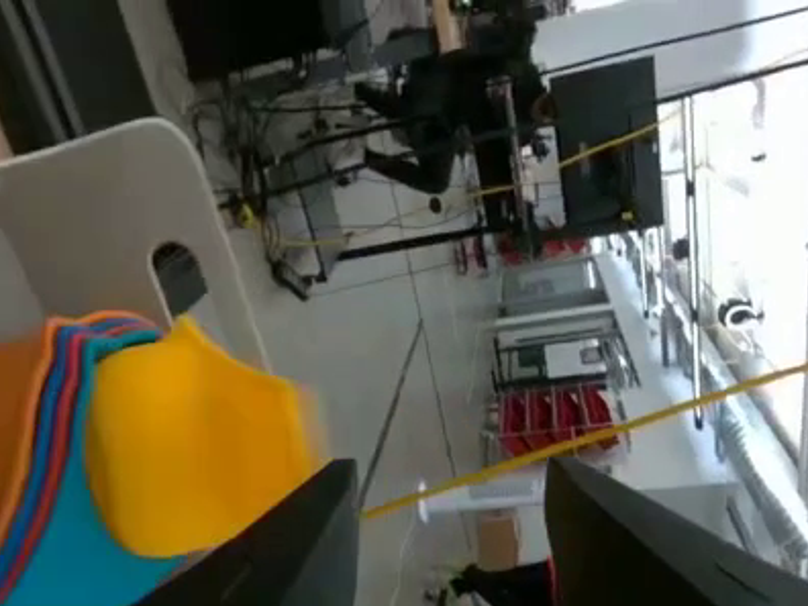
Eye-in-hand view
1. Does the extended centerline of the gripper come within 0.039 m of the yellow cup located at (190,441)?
No
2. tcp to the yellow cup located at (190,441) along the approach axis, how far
Close to 0.064 m.
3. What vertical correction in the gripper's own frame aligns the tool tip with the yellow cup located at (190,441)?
It's 0.025 m down.
